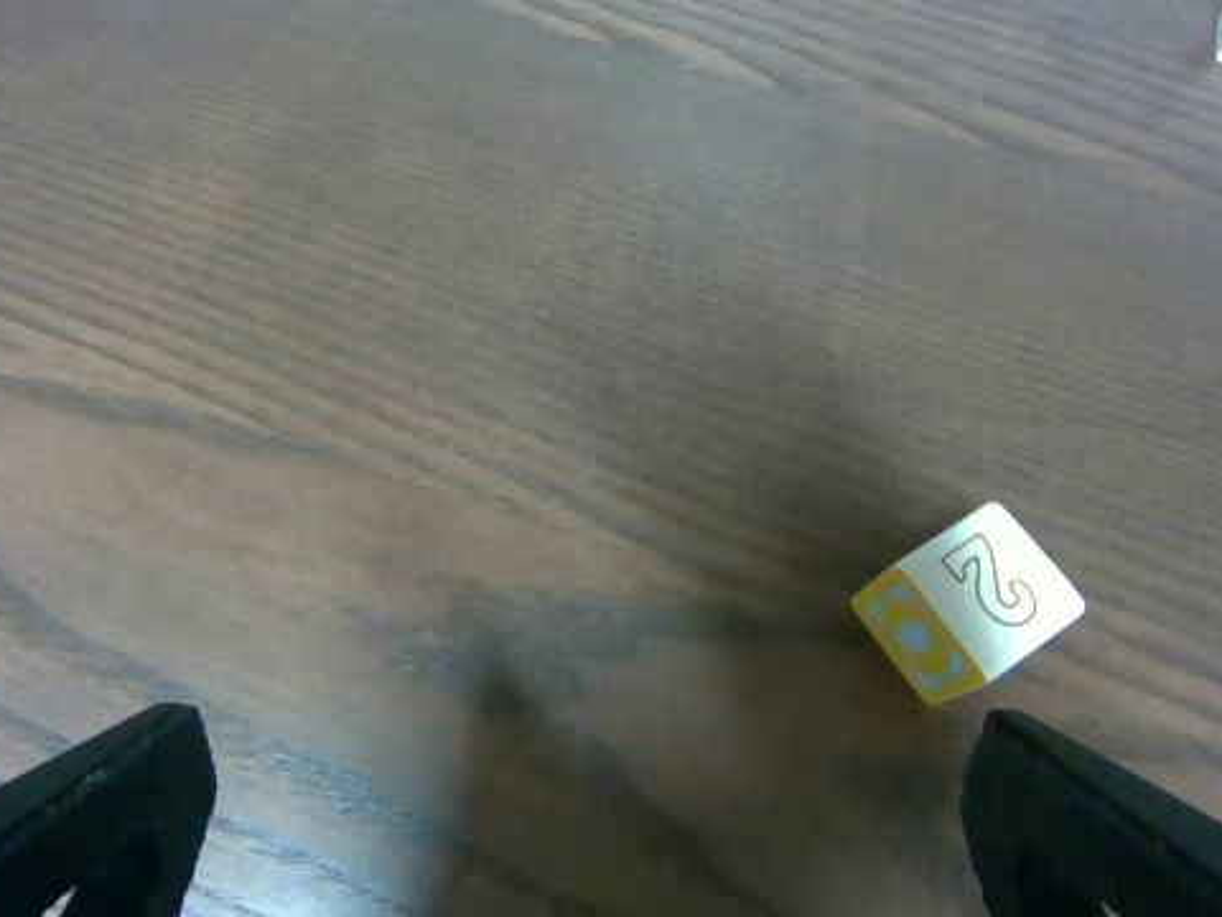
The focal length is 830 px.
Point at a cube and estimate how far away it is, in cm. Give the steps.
Location: (973, 599)
Endpoints: (892, 661), (1041, 550)
Span in the image = sqrt((1041 - 892)^2 + (661 - 550)^2) = 186 px
Actual span: about 4.0 cm
Depth = focal length * actual span / span in the image = 830 * 4.0 / 186 = 17.8 cm
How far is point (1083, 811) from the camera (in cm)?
7.4
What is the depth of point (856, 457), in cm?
22.1
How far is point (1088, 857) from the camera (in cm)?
7.4
